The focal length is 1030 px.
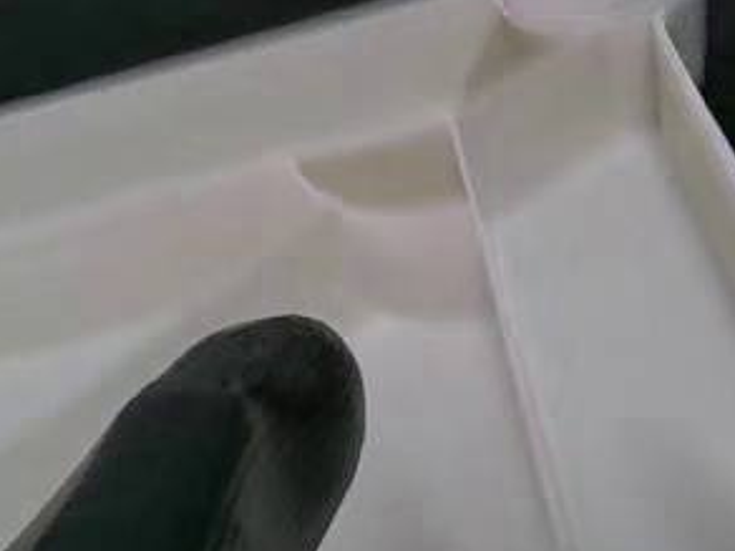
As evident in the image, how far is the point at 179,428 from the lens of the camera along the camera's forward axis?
0.252 ft

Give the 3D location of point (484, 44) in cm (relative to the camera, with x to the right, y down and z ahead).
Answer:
(2.8, -5.3, 23.6)

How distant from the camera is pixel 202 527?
67mm

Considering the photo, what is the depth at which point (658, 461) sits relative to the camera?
0.169 meters

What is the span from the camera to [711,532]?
0.156 m

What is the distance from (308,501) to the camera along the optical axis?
0.294 feet

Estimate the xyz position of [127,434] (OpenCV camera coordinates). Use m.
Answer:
(-0.017, 0.011, 0.076)

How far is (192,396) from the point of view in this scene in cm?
8.2

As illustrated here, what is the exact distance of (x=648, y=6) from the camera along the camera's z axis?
0.219 meters

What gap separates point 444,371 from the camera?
0.202m

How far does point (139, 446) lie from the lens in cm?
7.5
